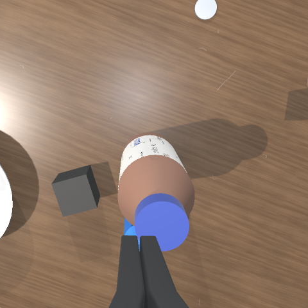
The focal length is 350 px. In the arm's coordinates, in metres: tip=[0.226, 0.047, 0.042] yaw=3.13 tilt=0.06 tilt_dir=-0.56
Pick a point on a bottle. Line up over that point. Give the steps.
Bottle: pixel (155, 190)
Going straight down, the gripper lands at: (134, 168)
Error right in the image ≈ 0.013 m
Error up in the image ≈ -0.006 m
Image right, in the arm's axes = (cos(yaw), sin(yaw)) = (cos(3.13), sin(3.13)) = (-1.000, 0.012)
Image up, in the arm's axes = (-sin(yaw), cos(yaw)) = (-0.012, -1.000)
Move = error right × image right + error up × image up = 0.013 × (-1.000, 0.012) + (-0.006) × (-0.012, -1.000) = (-0.013, 0.006) m
Goal = tip + move = (0.226, 0.047) + (-0.013, 0.006) = (0.213, 0.053) m
Distance to move = √((-0.013)² + 0.006²) = 0.014 m
Already lined up (within 0.02 m)? 0.014 < 0.02, so yes
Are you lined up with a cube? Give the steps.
Cube: pixel (76, 190)
Going straight down, the gripper lands at: (134, 168)
Error right in the image ≈ -0.049 m
Error up in the image ≈ -0.044 m
Image right, in the arm's axes = (cos(yaw), sin(yaw)) = (cos(3.13), sin(3.13)) = (-1.000, 0.012)
Image up, in the arm's axes = (-sin(yaw), cos(yaw)) = (-0.012, -1.000)
Move = error right × image right + error up × image up = -0.049 × (-1.000, 0.012) + (-0.044) × (-0.012, -1.000) = (0.050, 0.043) m
Goal = tip + move = (0.226, 0.047) + (0.050, 0.043) = (0.276, 0.090) m
Distance to move = √(0.050² + 0.043²) = 0.066 m
Lined up (within 0.02 m)? 0.066 ≥ 0.02, so no
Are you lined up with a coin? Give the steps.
Coin: pixel (205, 9)
Going straight down, the gripper lands at: (134, 168)
Error right in the image ≈ 0.060 m
Error up in the image ≈ 0.117 m
Image right, in the arm's axes = (cos(yaw), sin(yaw)) = (cos(3.13), sin(3.13)) = (-1.000, 0.012)
Image up, in the arm's axes = (-sin(yaw), cos(yaw)) = (-0.012, -1.000)
Move = error right × image right + error up × image up = 0.060 × (-1.000, 0.012) + 0.117 × (-0.012, -1.000) = (-0.061, -0.116) m
Goal = tip + move = (0.226, 0.047) + (-0.061, -0.116) = (0.165, -0.069) m
Distance to move = √((-0.061)² + (-0.116)²) = 0.131 m
Lined up (within 0.02 m)? 0.131 ≥ 0.02, so no
